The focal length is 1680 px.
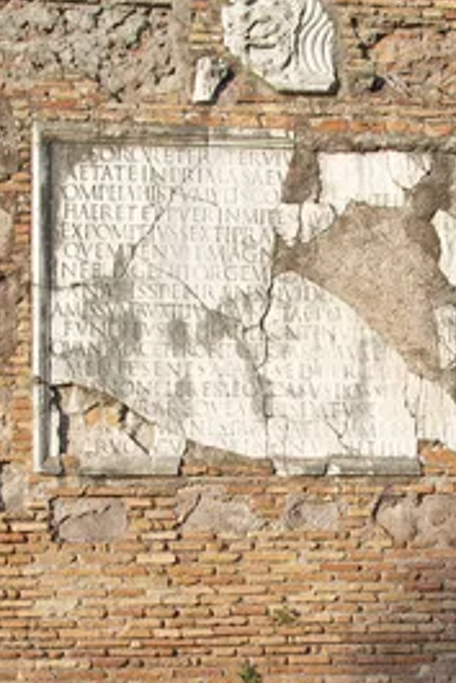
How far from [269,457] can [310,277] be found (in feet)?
3.70

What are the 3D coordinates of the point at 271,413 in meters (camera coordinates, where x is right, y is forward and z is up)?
(0.26, 10.06, -0.43)

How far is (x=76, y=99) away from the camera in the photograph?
10.3 m

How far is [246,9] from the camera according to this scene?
34.3 ft

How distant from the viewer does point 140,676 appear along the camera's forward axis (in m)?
9.77

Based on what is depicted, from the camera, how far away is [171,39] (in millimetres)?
10420

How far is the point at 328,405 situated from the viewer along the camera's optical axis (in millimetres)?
10092

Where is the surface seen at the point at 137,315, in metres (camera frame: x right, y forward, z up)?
(-0.54, 10.07, 0.15)

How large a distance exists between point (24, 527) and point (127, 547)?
62cm

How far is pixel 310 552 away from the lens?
391 inches

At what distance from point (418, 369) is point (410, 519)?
0.91m

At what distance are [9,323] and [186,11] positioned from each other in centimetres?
221

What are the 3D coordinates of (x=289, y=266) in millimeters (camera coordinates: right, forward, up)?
(375, 10202, 451)

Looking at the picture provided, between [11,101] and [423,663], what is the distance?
419cm

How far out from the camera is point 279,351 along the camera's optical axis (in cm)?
1011

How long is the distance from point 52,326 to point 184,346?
0.79 meters

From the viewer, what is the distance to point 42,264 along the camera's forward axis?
395 inches

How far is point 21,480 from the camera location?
9917mm
